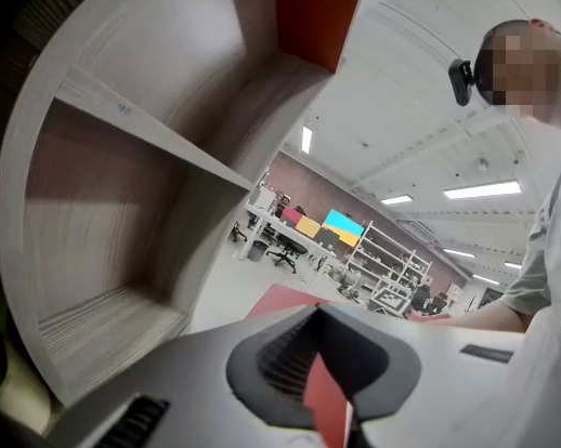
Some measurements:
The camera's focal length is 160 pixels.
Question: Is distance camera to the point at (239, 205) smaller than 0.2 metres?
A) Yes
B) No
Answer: B) No

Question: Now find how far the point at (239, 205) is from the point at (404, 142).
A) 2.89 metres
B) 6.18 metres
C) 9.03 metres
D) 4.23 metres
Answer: A) 2.89 metres

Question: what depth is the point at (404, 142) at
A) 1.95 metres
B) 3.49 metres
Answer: A) 1.95 metres

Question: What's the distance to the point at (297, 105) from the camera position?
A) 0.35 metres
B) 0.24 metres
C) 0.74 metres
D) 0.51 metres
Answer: B) 0.24 metres

